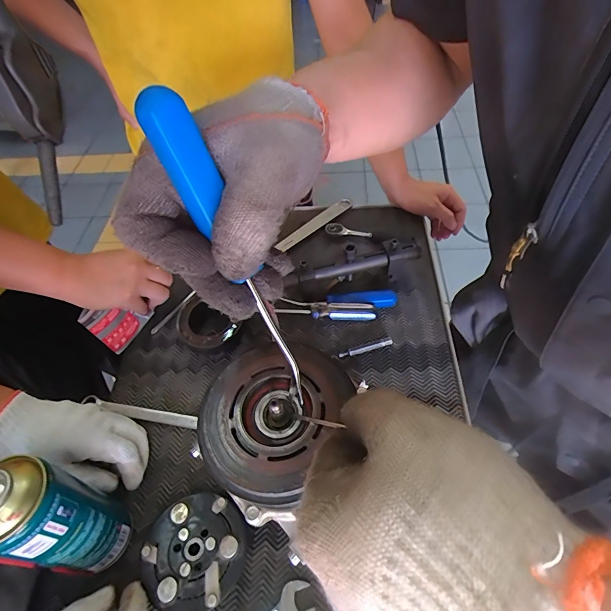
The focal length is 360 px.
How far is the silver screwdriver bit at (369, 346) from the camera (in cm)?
49.1
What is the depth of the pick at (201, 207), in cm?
20.8
